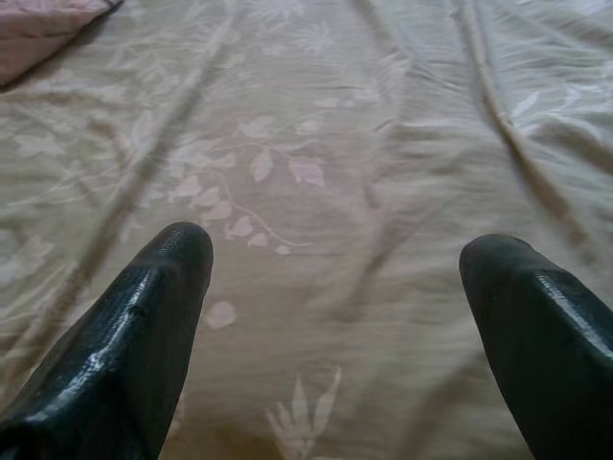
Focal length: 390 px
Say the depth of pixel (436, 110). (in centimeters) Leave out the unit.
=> 38.7
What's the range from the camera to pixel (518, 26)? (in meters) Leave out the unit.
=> 0.458
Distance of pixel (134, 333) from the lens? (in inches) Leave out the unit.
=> 2.4
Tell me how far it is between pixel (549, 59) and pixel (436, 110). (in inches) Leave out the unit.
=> 5.9
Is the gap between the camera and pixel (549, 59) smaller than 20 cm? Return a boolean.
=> false
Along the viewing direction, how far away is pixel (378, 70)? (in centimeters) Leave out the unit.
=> 43.6
